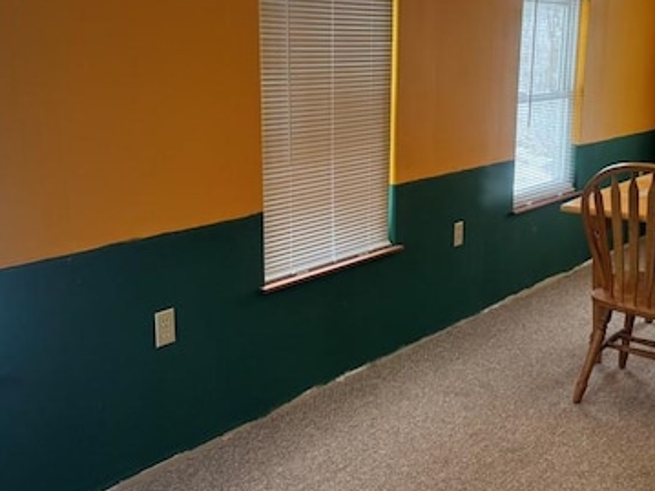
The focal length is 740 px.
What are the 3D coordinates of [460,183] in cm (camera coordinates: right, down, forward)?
(63, -29, 345)

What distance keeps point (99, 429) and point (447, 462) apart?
1086mm

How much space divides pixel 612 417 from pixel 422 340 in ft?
3.17

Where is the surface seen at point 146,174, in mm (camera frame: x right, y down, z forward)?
(-528, -211, 2216)

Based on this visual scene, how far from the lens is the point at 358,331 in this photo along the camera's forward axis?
3.09m

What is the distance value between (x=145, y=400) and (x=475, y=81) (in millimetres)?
2048

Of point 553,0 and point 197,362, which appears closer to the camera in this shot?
point 197,362

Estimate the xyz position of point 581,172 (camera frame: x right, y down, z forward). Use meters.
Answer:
(1.52, -0.44, 4.33)

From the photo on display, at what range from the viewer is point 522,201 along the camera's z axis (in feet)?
13.0

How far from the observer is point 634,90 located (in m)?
4.73

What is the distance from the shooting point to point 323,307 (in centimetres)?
291

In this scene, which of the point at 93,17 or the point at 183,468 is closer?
the point at 93,17

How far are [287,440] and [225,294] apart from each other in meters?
0.55

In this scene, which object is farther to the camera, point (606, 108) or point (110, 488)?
point (606, 108)

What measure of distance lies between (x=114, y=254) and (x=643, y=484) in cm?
174

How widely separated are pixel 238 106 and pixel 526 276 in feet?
7.38

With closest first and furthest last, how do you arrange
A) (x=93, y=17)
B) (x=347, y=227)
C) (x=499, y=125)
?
(x=93, y=17)
(x=347, y=227)
(x=499, y=125)

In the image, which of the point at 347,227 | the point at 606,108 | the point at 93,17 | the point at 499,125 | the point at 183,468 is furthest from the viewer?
the point at 606,108

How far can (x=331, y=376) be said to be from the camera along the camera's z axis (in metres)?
3.01

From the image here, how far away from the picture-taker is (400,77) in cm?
302

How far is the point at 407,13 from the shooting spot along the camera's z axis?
2.97 meters

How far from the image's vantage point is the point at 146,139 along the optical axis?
2195mm

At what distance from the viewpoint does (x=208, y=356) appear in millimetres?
2529
